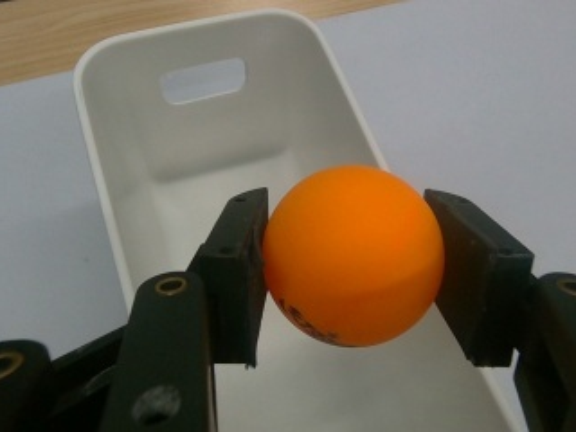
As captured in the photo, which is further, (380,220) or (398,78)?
(398,78)

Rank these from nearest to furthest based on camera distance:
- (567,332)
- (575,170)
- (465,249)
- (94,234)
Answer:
(567,332), (465,249), (94,234), (575,170)

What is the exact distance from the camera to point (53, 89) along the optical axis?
27.3 centimetres

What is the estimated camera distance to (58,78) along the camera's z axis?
0.905ft

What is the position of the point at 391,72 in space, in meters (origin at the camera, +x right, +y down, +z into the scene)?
(0.077, -0.106, 0.286)

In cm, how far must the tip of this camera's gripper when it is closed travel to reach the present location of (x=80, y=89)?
10.9

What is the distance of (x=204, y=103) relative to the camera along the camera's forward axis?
7.88 inches

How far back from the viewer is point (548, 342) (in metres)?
0.06

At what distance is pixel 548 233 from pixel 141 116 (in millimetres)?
249

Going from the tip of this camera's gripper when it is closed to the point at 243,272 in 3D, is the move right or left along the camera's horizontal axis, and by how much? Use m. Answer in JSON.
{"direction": "left", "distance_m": 0.024}

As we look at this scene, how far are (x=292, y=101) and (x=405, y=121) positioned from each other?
10.1 cm

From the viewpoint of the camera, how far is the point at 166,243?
22.5 centimetres

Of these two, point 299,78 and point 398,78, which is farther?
point 398,78

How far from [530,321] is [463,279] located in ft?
0.05

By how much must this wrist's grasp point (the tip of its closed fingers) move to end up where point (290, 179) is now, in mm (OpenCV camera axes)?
(-13, -25, 132)

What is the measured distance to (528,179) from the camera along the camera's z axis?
0.837 ft

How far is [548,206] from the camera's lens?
0.25m

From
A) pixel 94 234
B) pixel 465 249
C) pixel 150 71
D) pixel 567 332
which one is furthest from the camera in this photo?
pixel 94 234

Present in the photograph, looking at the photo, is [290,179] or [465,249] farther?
[290,179]

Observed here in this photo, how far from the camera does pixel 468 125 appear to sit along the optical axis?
270mm

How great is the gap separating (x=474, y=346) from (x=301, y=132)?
0.17 m

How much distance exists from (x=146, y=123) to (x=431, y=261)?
0.16 metres

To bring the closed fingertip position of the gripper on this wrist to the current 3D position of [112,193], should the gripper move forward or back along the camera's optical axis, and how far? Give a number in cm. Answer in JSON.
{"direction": "forward", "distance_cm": 2.7}

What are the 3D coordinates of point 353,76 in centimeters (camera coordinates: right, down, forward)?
(4.8, -10.2, 28.4)

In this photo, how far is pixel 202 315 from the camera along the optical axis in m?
0.07

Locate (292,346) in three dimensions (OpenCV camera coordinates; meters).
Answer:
(0.003, 0.071, 0.213)

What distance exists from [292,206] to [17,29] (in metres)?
0.33
